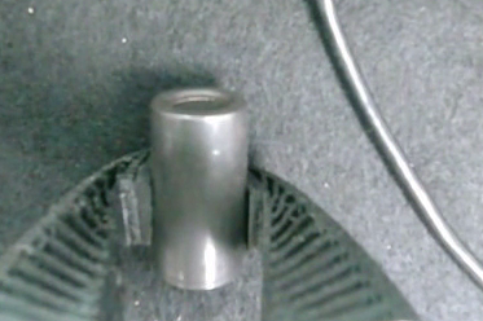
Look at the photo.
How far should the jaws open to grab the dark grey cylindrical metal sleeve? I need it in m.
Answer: 0.018 meters
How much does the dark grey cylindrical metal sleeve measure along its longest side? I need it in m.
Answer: 0.039 meters
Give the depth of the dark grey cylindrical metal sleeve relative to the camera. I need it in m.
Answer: 0.109 meters
